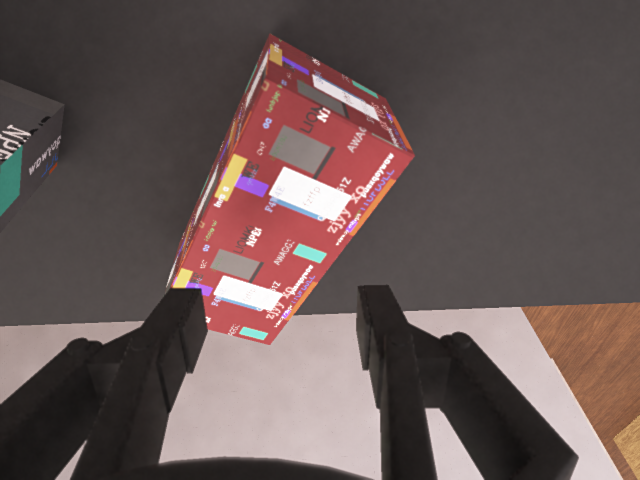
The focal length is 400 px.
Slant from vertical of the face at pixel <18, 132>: 0°
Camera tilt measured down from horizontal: 49°
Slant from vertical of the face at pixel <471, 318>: 0°
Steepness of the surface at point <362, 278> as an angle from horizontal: 0°
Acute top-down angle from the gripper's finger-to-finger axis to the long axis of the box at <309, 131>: 61°
